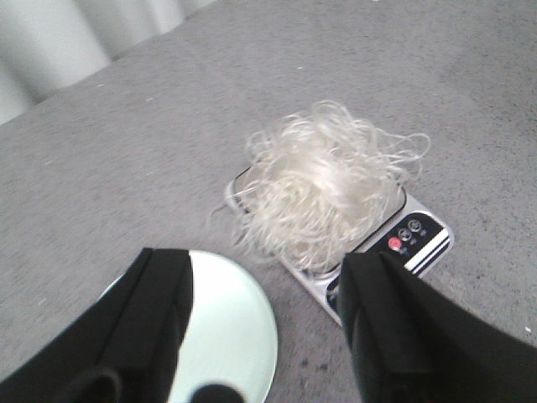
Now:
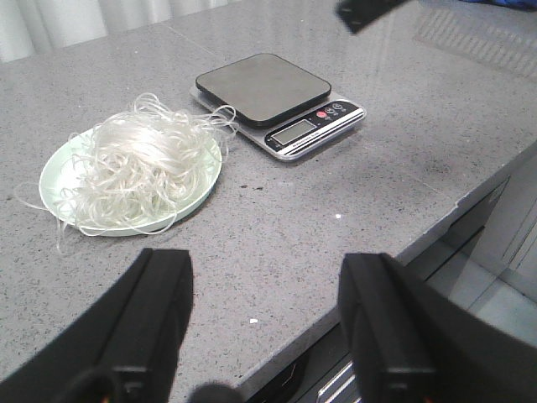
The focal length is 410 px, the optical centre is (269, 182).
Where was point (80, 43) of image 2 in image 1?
[79, 83]
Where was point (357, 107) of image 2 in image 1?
[440, 225]
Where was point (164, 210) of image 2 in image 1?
out of view
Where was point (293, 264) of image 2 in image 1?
out of view
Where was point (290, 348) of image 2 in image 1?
out of view
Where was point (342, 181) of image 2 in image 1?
hidden
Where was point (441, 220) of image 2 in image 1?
out of view
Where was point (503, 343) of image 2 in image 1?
on the gripper
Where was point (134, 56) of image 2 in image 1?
[149, 108]
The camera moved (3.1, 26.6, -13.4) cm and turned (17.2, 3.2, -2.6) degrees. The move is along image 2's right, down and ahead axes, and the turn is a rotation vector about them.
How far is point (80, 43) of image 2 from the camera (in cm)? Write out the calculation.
Match in image 1: (79, 83)
Lens distortion: small
Without the rotation = (79, 83) rotated by (-17.2, -3.2, 2.6) degrees = (58, 198)
Disparity in y = 198 − 43 = 155 px
Pixels from centre = 198 − 182 = 16 px
Depth = (focal length × move down − pixels from centre × move ahead) / disparity = (410 × 26.6 − 16 × (-13.4)) / 155 = (10906 − (-214.4)) / 155 = 11120.4 / 155 = 71.7 cm
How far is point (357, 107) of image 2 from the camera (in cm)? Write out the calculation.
Match in image 1: (440, 225)
Lens distortion: small
Without the rotation = (440, 225) rotated by (-17.2, -3.2, 2.6) degrees = (421, 363)
Disparity in y = 363 − 107 = 256 px
Pixels from centre = 363 − 182 = 181 px
Depth = (focal length × move down − pixels from centre × move ahead) / disparity = (410 × 26.6 − 181 × (-13.4)) / 256 = (10906 − (-2425.4)) / 256 = 13331.4 / 256 = 52.1 cm
